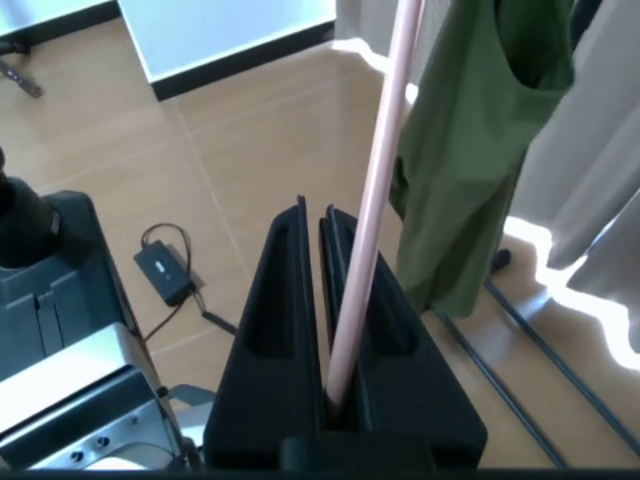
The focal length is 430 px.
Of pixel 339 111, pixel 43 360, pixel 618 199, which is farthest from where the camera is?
pixel 339 111

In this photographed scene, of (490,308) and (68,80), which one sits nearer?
(490,308)

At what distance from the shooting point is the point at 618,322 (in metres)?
1.069

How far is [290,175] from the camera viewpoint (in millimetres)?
1454

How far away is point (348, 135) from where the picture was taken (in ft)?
4.977

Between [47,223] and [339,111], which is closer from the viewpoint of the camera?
[47,223]

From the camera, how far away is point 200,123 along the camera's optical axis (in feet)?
5.416

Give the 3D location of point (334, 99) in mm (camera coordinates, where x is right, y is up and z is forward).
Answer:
(49, 526, 1621)

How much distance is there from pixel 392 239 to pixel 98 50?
176.4 centimetres

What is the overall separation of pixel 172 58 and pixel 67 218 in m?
1.476

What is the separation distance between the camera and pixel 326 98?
5.352ft

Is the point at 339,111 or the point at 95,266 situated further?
the point at 339,111

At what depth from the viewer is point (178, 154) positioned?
1573mm

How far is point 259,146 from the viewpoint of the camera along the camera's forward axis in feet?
5.067

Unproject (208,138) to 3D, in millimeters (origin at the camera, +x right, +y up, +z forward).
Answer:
(-422, 387, 1603)

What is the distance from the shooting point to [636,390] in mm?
1003

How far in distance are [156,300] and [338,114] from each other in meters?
0.905

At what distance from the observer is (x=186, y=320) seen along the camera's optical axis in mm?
1200

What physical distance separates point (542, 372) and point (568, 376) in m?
0.054

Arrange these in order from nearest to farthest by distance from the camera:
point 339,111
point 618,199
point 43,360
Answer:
point 43,360, point 618,199, point 339,111

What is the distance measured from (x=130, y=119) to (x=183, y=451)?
1.633 metres

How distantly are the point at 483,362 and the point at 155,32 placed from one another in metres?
1.612

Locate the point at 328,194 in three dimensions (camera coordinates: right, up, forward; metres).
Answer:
(0.025, 0.149, 1.396)
